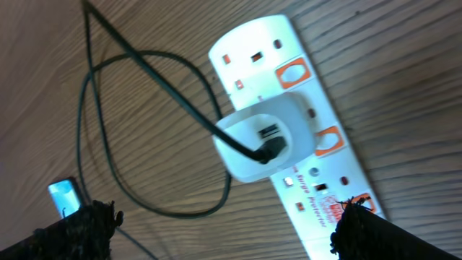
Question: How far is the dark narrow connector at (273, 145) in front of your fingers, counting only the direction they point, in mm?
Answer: 49 mm

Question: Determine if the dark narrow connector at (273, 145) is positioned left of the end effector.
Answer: nope

